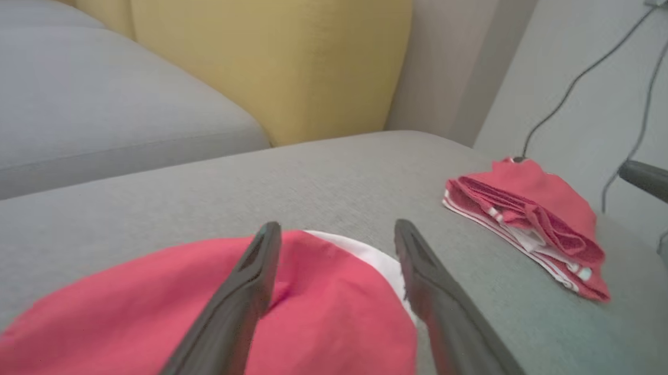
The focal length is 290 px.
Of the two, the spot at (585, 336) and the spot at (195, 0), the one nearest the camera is the spot at (585, 336).
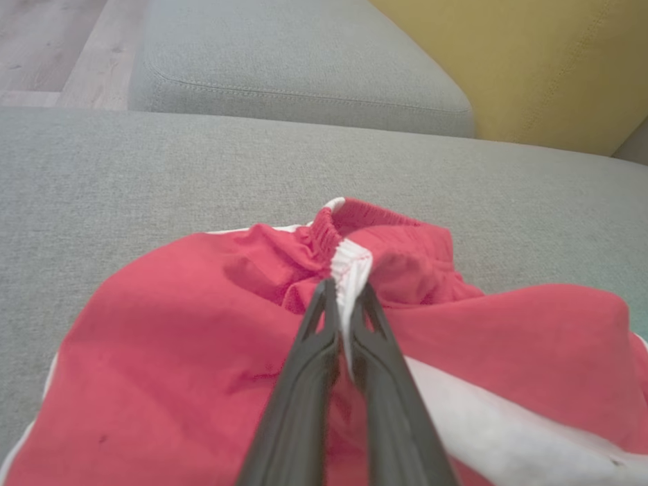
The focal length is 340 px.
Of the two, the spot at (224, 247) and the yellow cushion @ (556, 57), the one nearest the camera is the spot at (224, 247).
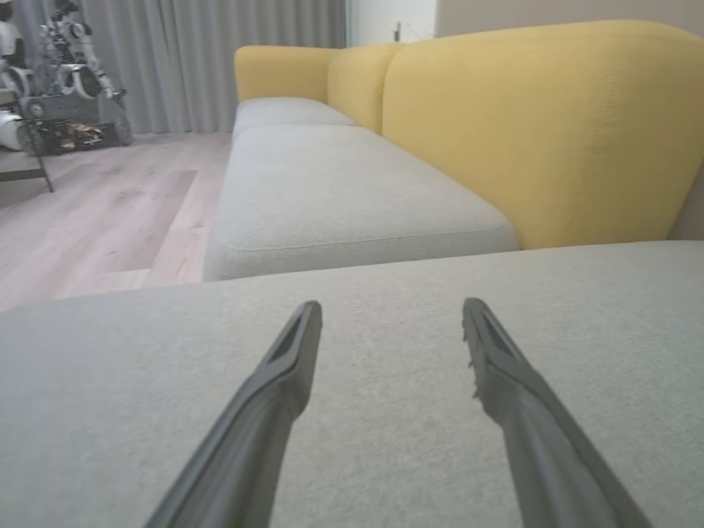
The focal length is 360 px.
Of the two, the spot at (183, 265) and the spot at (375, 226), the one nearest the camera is the spot at (375, 226).
